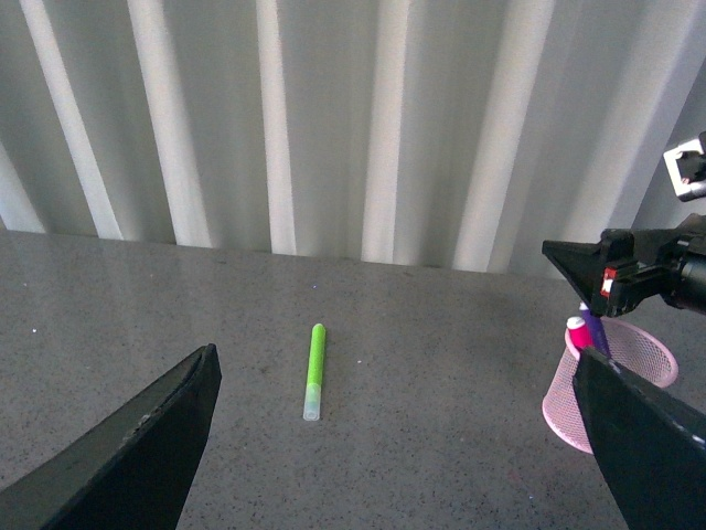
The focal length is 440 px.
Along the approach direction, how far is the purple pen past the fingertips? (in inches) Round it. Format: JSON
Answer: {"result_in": 9}
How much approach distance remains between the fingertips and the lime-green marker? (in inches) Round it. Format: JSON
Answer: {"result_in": 11}
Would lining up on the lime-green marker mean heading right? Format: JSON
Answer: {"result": false}
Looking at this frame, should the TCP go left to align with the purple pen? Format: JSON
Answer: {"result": false}
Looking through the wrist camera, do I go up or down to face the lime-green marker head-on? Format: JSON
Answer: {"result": "down"}
